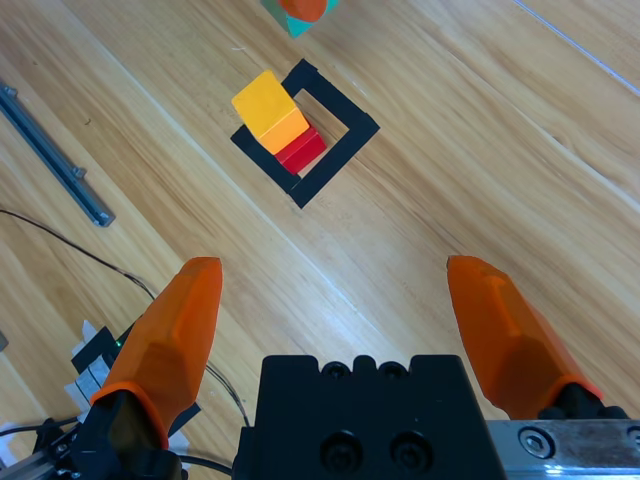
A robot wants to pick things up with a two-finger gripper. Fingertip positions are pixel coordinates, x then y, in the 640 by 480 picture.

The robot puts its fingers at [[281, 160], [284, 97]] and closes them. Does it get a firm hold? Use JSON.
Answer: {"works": false, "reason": "finger_hits_object"}

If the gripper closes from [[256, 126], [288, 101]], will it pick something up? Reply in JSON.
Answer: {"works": false, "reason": "too_narrow"}

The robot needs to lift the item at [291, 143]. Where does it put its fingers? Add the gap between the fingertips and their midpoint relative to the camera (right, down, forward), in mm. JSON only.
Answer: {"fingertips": [[250, 147], [307, 99]], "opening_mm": 60, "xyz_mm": [-33, -101, 317]}

